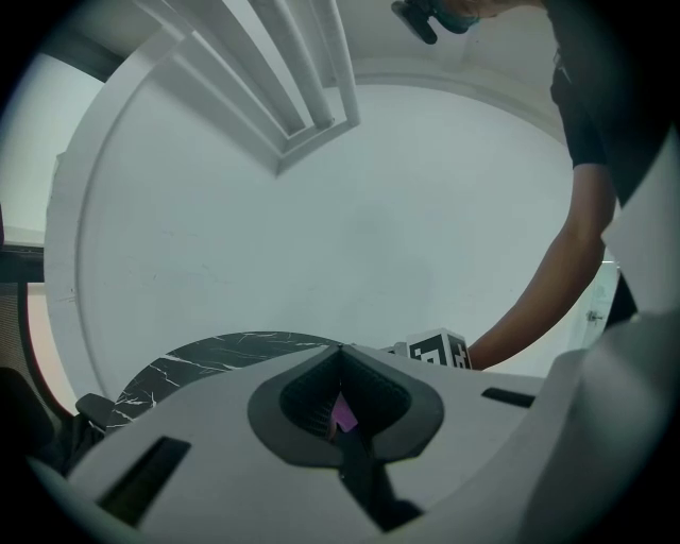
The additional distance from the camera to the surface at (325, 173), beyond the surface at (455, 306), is 14 centimetres.
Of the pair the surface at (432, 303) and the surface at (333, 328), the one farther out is the surface at (333, 328).
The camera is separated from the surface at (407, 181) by 74 centimetres.
